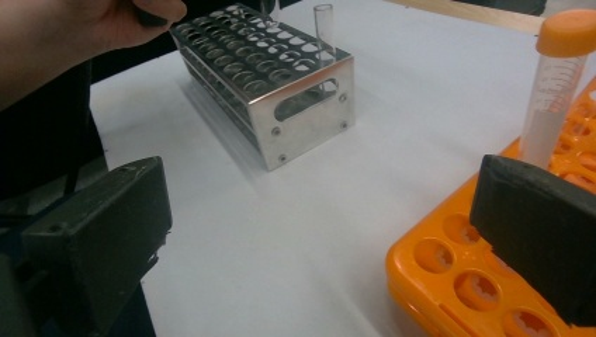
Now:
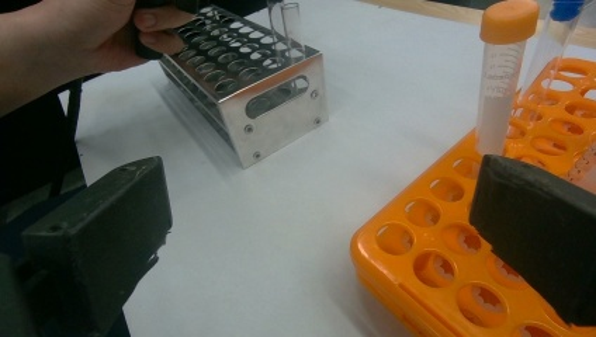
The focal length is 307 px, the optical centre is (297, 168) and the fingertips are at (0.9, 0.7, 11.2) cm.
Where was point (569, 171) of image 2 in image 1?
out of view
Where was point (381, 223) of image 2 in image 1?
[419, 239]
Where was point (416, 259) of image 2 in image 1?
[457, 278]
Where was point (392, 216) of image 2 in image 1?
[430, 232]
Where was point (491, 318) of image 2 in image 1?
out of view
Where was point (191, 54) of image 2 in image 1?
[219, 53]
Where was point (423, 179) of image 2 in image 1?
[461, 193]
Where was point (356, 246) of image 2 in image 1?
[392, 261]
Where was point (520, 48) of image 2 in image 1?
[580, 61]
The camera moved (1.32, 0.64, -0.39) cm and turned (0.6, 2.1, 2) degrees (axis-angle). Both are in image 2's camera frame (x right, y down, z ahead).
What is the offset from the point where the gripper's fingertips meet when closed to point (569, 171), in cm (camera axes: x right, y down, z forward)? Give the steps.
In image 1: out of view, so can't triangulate
Depth ≈ 15.6 cm
Right of the camera ≈ 14.0 cm
Down from the camera ≈ 0.1 cm
From the fingertips = (right, down, depth) - fingertips = (14.0, 0.1, 15.6) - (0.9, 0.7, 11.2) = (13.1, -0.6, 4.4) cm
Would the fingertips close on that exact spot? no
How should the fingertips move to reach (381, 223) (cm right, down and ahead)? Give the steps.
In image 1: (419, 239)
Lens distortion: small
With the camera's turn undone = (419, 239) rotated by (-0.6, -2.1, -2) degrees = (409, 237)
Disparity in x = 409 - 381 = 28 px
Pixels from centre = 409 - 297 = 112 px
Depth = (focal length · move right - pixels from centre · move ahead) / disparity = (307 · 1.32 - 112 · (-0.39)) / 28 = (405.24 - (-43.68)) / 28 = 448.92 / 28 = 16.0 cm
Right of the camera = (x - centre x) · depth / focal length = (381 - 297) · 16.0 / 307 = 4.4 cm
Down from the camera = (y - centre y) · depth / focal length = (223 - 168) · 16.0 / 307 = 2.9 cm
From the fingertips = (right, down, depth) - fingertips = (4.4, 2.9, 16.0) - (0.9, 0.7, 11.2) = (3.5, 2.2, 4.8) cm
Would the fingertips close on that exact spot? no
